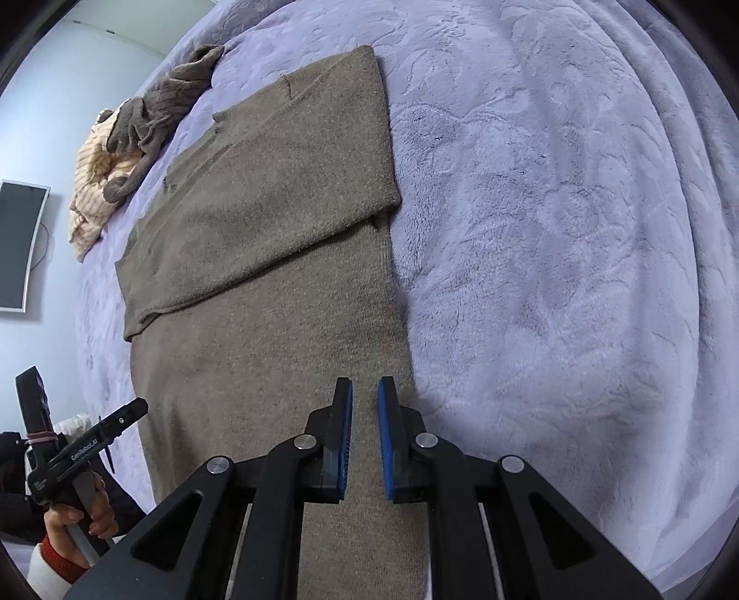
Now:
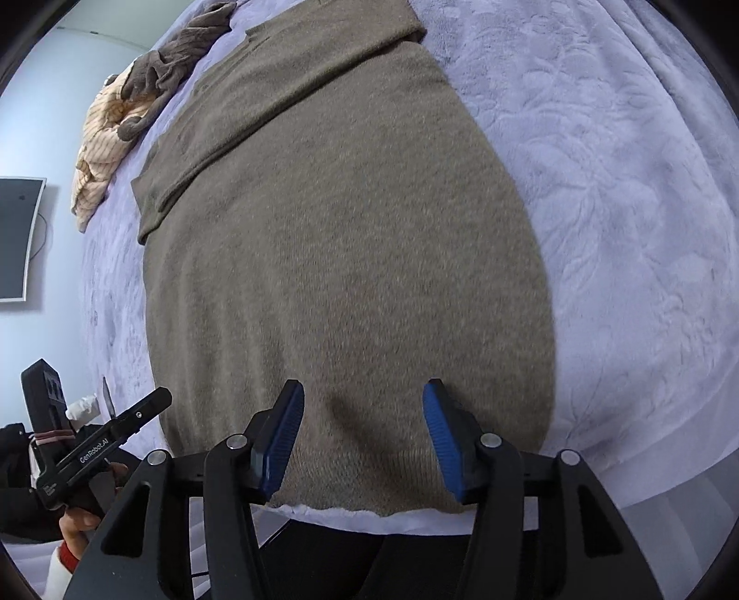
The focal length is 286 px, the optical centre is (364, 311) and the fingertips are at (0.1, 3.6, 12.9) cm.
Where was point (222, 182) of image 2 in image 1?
[187, 346]
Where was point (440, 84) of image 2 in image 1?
[392, 339]
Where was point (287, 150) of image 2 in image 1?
[238, 352]
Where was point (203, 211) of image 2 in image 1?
[174, 365]
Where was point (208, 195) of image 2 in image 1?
[177, 353]
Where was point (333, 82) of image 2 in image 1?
[281, 270]
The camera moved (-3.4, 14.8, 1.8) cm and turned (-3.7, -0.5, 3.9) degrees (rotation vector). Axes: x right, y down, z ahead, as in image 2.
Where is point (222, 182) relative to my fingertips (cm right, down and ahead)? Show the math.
Match in image 1: (187, 346)
Lens distortion: too large to triangulate
Depth ≈ 22.1 cm
Right of the camera ≈ -13.1 cm
Down from the camera ≈ -12.0 cm
From the fingertips = (right, down, depth) − fingertips = (-13.1, -12.0, 22.1) − (0.1, 3.6, 12.9) = (-13.2, -15.6, 9.2) cm
Would the fingertips close on that exact spot? no
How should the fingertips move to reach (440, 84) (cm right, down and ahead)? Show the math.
Match in image 1: (392, 339)
Lens distortion: too large to triangulate
Depth ≈ 13.2 cm
Right of the camera ≈ 4.8 cm
Down from the camera ≈ -14.3 cm
From the fingertips = (right, down, depth) − fingertips = (4.8, -14.3, 13.2) − (0.1, 3.6, 12.9) = (4.7, -17.9, 0.3) cm
Would the fingertips close on that exact spot? no
